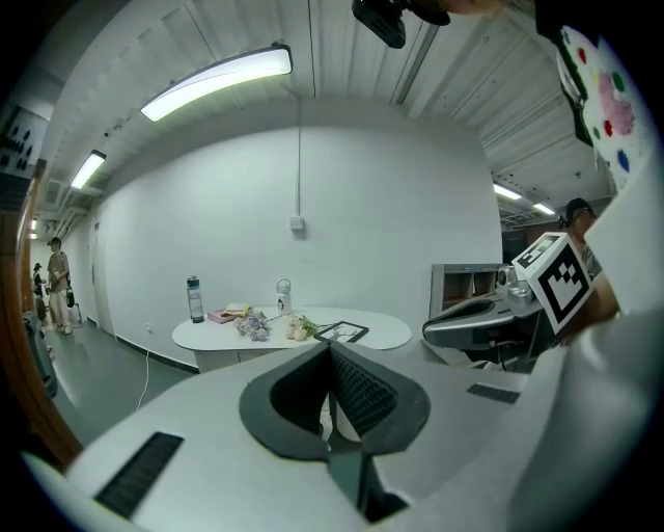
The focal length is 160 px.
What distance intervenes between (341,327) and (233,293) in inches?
33.26

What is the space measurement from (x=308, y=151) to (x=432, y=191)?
3.324ft

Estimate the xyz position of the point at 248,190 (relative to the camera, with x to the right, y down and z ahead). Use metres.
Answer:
(-0.601, -0.562, 1.023)

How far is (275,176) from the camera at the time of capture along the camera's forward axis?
1.024m

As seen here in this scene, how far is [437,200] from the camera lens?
105.4 centimetres

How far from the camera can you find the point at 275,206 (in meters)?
1.032

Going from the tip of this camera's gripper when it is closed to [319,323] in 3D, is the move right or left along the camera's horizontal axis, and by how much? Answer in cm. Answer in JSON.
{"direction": "left", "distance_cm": 6.1}

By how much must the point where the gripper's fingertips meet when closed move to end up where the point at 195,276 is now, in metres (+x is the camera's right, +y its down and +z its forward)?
(-0.735, 0.005, 0.589)

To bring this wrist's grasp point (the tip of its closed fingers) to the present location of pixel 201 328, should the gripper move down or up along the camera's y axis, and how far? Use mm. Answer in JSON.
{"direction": "down", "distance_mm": 260}

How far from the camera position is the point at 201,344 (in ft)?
1.610

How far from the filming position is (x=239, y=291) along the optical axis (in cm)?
104.5

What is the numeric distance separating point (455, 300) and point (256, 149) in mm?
1929

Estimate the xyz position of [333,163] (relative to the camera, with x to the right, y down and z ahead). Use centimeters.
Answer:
(3.0, -75.3, 103.0)

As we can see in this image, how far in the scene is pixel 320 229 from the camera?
1.045 meters

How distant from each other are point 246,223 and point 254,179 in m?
0.349

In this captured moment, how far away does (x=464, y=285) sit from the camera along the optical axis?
101.6 cm

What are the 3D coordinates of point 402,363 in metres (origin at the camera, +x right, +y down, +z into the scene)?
(0.037, 0.050, 0.068)

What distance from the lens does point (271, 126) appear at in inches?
39.72

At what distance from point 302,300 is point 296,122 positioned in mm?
1436

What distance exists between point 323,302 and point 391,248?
0.611 meters

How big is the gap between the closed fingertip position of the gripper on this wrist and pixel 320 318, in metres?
0.769

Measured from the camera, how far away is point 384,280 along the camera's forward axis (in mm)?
1062
